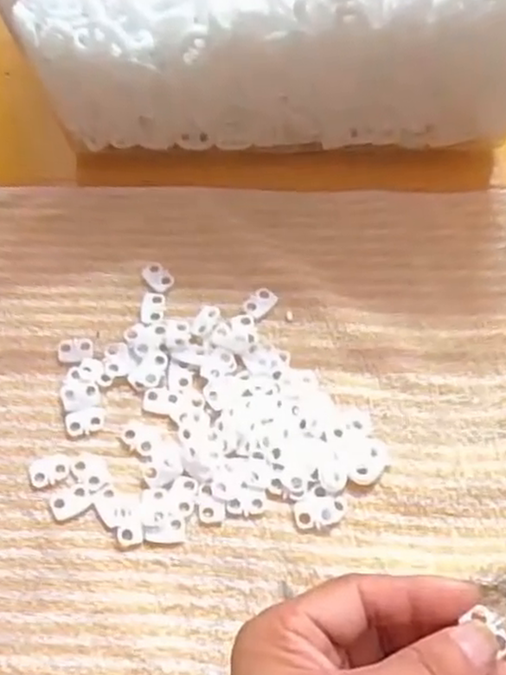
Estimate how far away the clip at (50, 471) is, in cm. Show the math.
Endpoints: (28, 471), (70, 471)
Actual span ≈ 2.0 cm
Apparent span = 70 - 28 = 42 px
Focal length ≈ 690 px
Depth = focal length · actual span / apparent span = 690 · 2.0 / 42 = 32.9 cm
